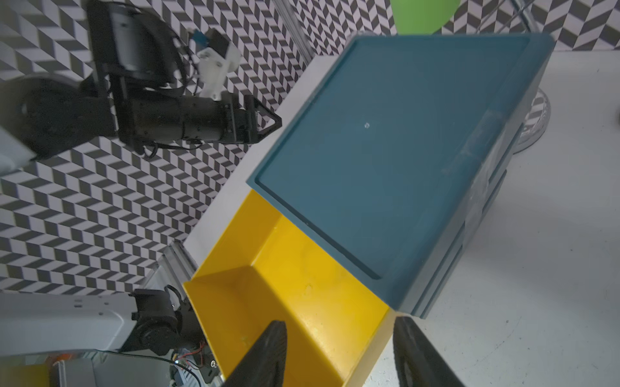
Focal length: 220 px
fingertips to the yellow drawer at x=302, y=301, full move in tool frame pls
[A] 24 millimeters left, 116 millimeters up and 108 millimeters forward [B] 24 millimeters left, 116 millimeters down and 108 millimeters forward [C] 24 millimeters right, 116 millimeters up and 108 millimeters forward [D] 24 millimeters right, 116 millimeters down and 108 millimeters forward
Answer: B
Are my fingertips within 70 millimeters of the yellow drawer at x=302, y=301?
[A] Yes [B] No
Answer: B
